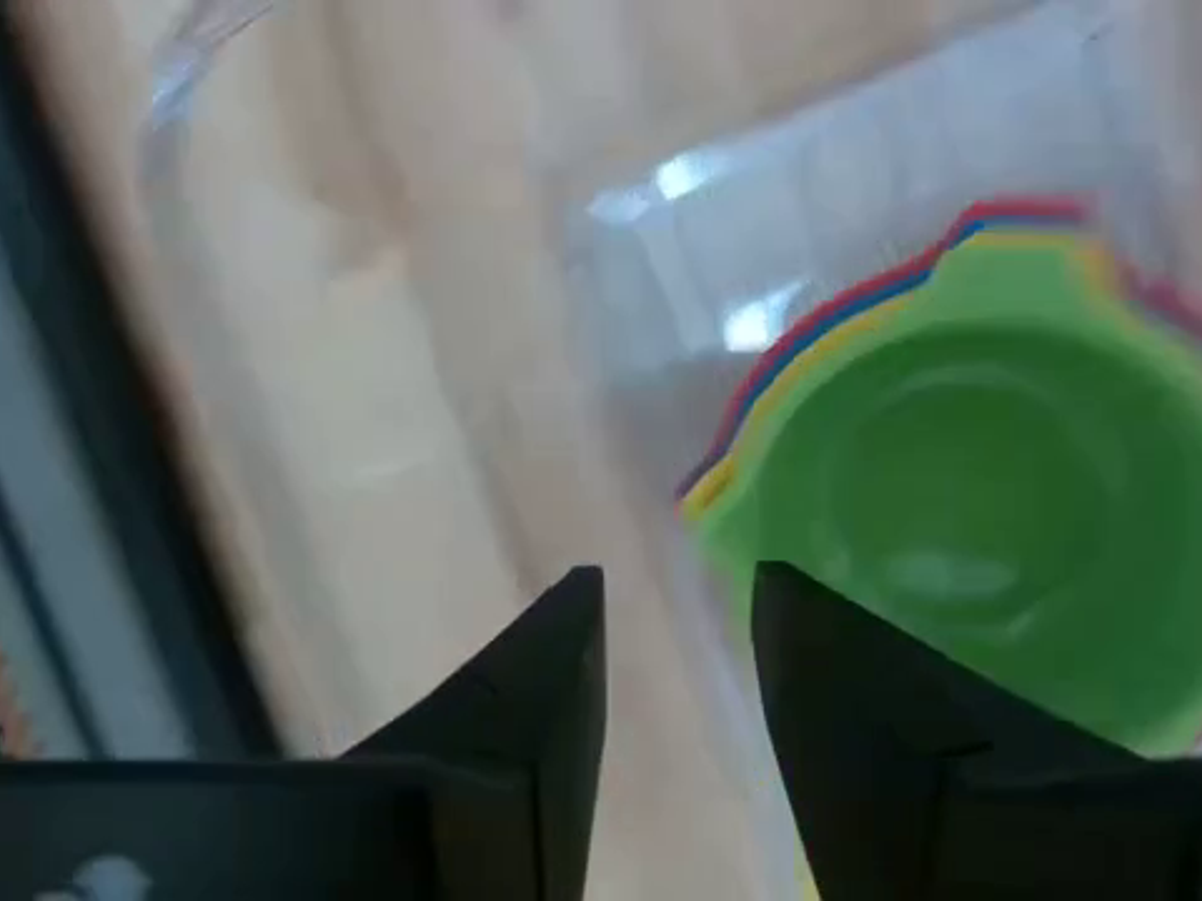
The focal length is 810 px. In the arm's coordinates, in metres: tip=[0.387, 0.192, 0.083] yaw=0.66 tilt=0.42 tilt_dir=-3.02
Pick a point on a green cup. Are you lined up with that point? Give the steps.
Green cup: pixel (997, 501)
Going straight down, the gripper lands at: (710, 563)
Error right in the picture ≈ 0.042 m
Error up in the picture ≈ 0.010 m
Picture right, in the arm's axes = (cos(yaw), sin(yaw)) = (cos(0.66), sin(0.66)) = (0.790, 0.613)
Picture up, in the arm's axes = (-sin(yaw), cos(yaw)) = (-0.613, 0.790)
Move = error right × picture right + error up × picture up = 0.042 × (0.790, 0.613) + 0.010 × (-0.613, 0.790) = (0.027, 0.034) m
Goal = tip + move = (0.387, 0.192) + (0.027, 0.034) = (0.414, 0.226) m
Distance to move = √(0.027² + 0.034²) = 0.043 m
Lined up (within 0.02 m)? 0.043 ≥ 0.02, so no
